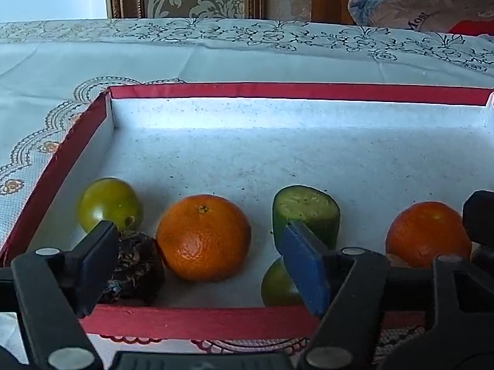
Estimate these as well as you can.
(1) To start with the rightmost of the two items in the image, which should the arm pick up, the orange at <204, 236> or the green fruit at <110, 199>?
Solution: the orange
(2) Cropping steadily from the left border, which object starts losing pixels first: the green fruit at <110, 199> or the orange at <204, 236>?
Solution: the green fruit
